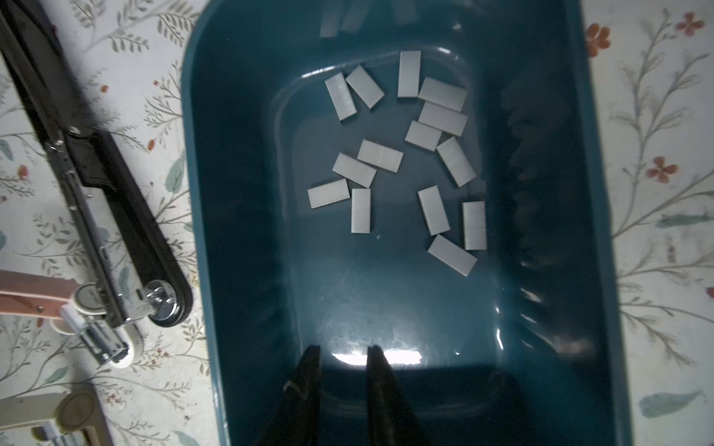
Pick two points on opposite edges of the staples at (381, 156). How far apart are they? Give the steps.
Actual size ≈ 2.7 cm
Edge pixels: (360, 149), (400, 163)
Size in pixels = √((400 − 360)² + (163 − 149)²) = 42 px
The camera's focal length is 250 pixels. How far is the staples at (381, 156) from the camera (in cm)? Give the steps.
Distance from the camera = focal length × actual size / size in pixels = 250 × 2.7 / 42 = 16.1 cm
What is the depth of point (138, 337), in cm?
19.9
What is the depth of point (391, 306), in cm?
16.3
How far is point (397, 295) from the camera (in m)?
0.162
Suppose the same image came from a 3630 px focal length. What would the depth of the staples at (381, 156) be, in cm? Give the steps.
Distance from the camera = focal length × actual size / size in pixels = 3630 × 2.7 / 42 = 233.4 cm
